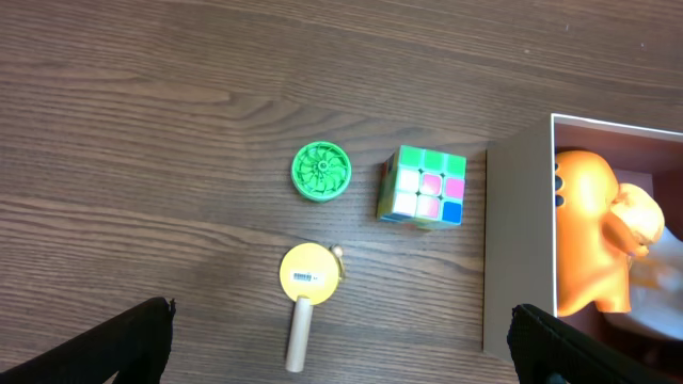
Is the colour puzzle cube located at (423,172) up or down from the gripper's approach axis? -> Down.
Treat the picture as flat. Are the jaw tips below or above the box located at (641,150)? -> Below.
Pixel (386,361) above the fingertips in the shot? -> No.
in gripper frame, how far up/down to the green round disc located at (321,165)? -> 1.5 in down.
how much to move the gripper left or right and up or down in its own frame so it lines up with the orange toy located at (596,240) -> 8.0 in right and 3.3 in down.
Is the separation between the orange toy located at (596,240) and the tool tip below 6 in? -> No.
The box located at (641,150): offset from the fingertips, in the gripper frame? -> 10.2 in right, 1.0 in down and 8.4 in forward.
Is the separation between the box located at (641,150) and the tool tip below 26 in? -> Yes.
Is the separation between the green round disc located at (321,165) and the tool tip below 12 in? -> Yes.
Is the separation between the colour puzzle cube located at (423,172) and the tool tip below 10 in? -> Yes.
